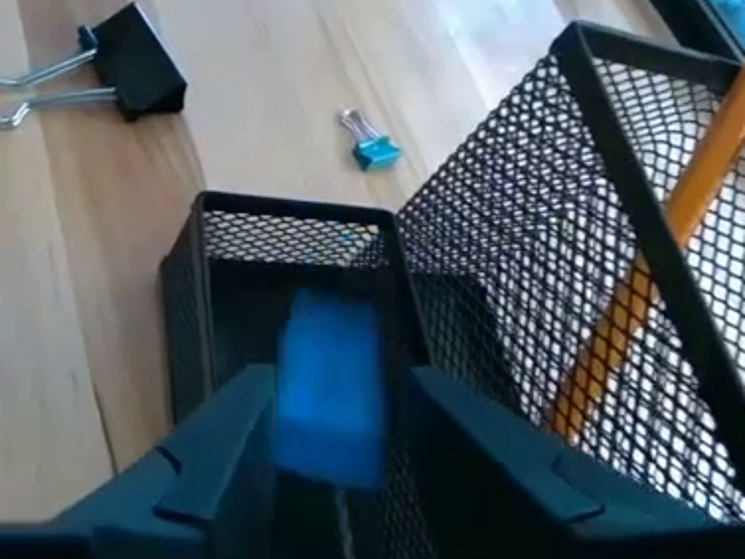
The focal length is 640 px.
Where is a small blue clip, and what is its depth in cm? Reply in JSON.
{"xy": [376, 151], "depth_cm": 22.3}
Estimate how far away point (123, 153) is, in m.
0.184
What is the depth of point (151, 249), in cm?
17.4
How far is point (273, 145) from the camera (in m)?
0.210
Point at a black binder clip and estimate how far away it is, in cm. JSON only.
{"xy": [121, 46], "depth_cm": 19.1}
